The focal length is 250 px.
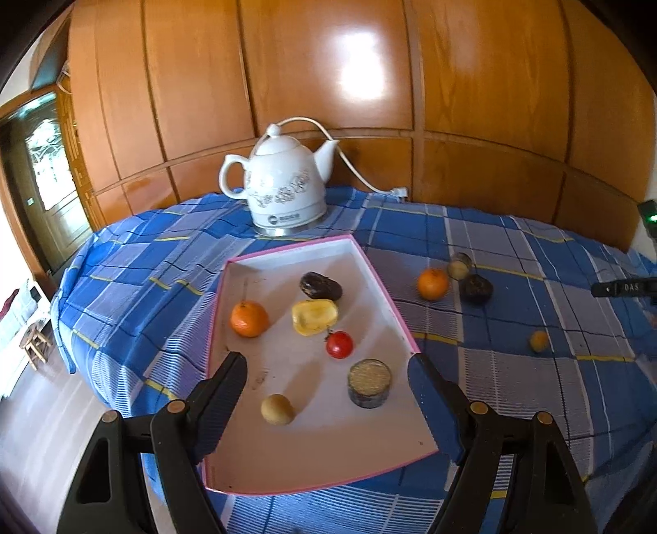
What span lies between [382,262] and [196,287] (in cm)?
28.2

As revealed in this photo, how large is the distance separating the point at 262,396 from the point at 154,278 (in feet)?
1.029

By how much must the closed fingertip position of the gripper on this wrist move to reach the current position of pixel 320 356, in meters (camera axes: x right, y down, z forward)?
(-0.006, 0.034, 0.113)

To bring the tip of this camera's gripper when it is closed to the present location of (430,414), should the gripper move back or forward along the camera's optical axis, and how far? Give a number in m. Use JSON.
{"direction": "back", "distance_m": 0.048}

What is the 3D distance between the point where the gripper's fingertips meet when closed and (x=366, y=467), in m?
0.112

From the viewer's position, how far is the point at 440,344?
0.241 metres

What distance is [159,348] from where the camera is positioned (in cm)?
26.7

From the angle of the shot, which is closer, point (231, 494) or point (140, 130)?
point (231, 494)

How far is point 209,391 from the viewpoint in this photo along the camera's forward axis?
7.9 cm

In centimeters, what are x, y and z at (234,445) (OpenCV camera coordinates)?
(-8.0, 13.7, 17.6)

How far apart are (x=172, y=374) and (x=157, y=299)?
0.582ft

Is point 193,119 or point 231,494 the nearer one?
point 231,494

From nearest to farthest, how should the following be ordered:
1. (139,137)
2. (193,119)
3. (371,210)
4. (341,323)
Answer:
(341,323) → (371,210) → (193,119) → (139,137)

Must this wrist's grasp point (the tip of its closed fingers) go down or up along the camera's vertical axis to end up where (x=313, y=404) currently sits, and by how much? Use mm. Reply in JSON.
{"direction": "down", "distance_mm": 68}

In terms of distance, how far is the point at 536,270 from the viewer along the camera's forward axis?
318mm

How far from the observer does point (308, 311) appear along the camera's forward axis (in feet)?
0.819

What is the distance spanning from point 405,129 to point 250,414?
22.54 inches

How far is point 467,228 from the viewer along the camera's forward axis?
0.424 m

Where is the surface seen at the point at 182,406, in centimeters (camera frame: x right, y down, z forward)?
(-4.9, 4.1, 6.9)

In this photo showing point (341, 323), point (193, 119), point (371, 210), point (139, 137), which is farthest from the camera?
point (139, 137)

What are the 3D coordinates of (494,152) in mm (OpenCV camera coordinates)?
(367, -294, 404)

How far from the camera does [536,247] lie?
0.363 metres

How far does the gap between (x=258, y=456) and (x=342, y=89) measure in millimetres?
625

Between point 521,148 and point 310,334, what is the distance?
58.1cm

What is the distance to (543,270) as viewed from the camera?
315mm

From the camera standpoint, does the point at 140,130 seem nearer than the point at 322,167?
No

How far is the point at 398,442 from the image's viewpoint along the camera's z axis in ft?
0.557
